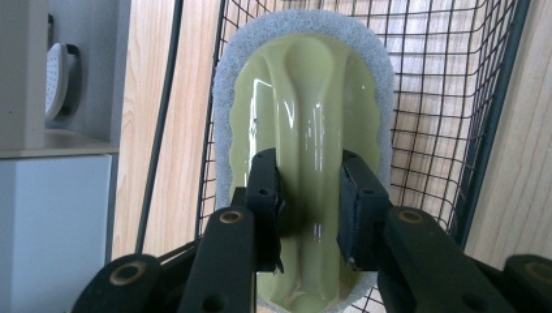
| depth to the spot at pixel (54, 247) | 46 inches |
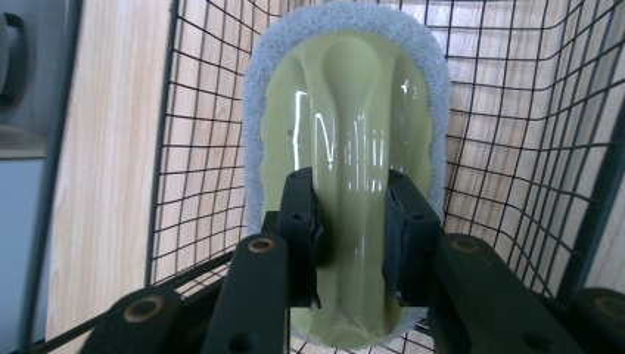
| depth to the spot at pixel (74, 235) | 12 inches |
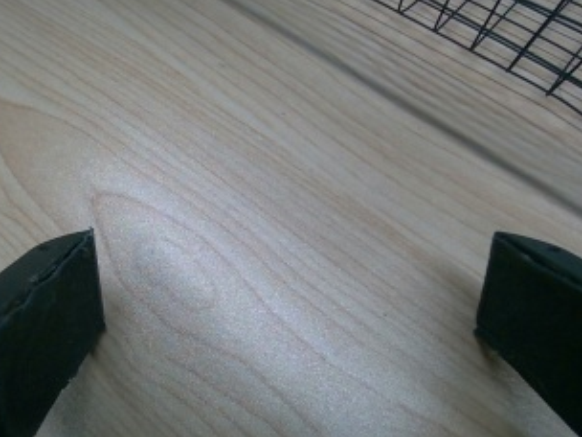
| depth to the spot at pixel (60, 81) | 5 inches |
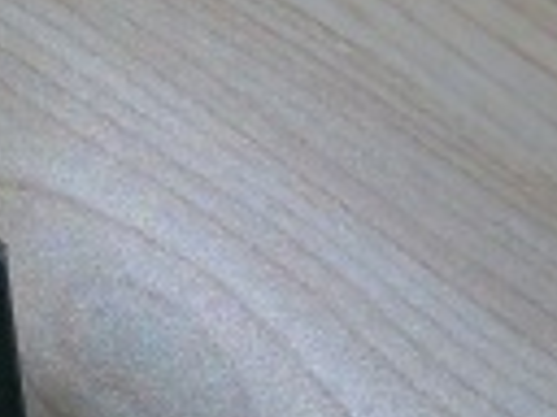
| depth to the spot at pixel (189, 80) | 5 inches |
